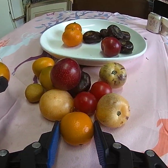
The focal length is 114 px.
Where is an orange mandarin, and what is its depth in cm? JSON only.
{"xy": [76, 128], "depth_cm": 10.5}
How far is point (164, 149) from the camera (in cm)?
10.0
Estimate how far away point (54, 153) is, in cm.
8.2
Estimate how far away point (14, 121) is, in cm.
14.2
